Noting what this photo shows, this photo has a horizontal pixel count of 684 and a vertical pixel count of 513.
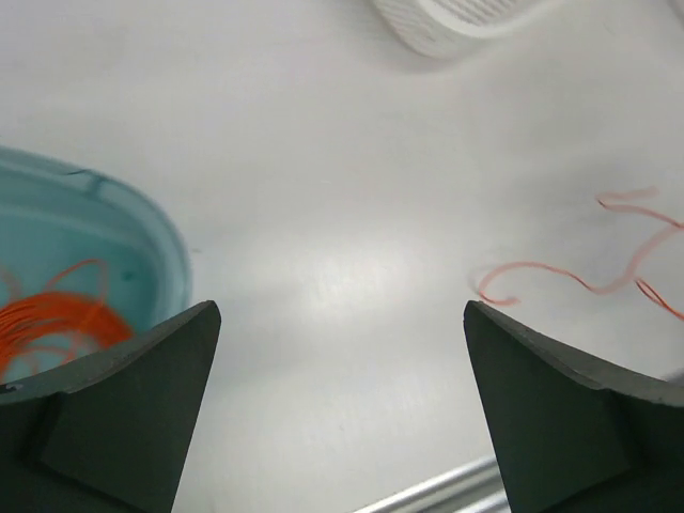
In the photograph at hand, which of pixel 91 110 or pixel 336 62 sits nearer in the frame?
pixel 91 110

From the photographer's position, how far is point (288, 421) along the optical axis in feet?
1.283

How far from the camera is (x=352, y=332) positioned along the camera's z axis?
1.326 ft

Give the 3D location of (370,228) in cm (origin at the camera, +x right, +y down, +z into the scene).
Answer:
(3.8, -4.0, 41.1)

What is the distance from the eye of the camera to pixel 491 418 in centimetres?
12.2

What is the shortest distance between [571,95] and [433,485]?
45.5 centimetres

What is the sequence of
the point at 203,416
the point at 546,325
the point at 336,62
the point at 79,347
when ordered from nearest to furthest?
1. the point at 79,347
2. the point at 203,416
3. the point at 336,62
4. the point at 546,325

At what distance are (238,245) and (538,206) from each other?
1.059 feet

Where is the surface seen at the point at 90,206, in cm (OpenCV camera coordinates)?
(-18.7, -4.9, 32.6)

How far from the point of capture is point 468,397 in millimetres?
424

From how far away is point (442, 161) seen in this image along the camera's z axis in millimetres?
430

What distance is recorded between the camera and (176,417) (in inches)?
4.47

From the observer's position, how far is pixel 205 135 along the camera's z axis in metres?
0.385

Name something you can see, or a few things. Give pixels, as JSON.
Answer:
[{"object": "red cable", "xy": [612, 288]}]

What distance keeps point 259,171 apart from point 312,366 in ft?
0.625

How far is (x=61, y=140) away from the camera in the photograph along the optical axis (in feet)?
1.191

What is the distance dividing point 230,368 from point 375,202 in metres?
0.210

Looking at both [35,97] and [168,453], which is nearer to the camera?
[168,453]
